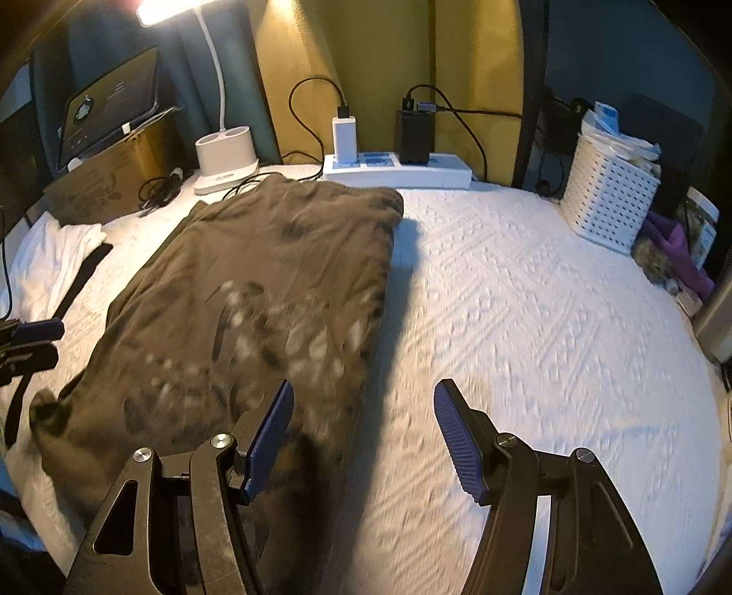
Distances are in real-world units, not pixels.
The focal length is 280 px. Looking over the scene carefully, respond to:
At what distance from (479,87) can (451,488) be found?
0.384 meters

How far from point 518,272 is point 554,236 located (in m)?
0.100

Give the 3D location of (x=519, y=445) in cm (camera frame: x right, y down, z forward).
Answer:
(4.7, 4.0, 6.9)

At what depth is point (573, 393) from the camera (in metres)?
0.144

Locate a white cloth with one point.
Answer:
[55, 256]

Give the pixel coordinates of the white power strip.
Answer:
(398, 167)

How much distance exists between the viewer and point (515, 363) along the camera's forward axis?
16.3 centimetres

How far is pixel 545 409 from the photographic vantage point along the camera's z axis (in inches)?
5.54

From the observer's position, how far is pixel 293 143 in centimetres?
36.3

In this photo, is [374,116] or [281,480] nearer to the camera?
[281,480]

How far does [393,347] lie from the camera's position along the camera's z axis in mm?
178

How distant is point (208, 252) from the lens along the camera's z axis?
8.05 inches

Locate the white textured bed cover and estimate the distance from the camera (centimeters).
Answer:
(526, 321), 18.4 centimeters

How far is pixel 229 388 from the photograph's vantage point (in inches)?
5.66

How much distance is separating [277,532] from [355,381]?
87 millimetres

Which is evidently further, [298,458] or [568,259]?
[568,259]

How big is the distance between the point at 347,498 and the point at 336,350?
8.2 cm

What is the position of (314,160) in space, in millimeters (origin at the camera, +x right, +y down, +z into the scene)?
(-73, -232, 378)

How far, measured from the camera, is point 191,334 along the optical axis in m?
0.162

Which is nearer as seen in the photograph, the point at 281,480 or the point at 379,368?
the point at 281,480

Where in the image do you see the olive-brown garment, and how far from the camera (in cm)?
(256,293), 19.1 cm
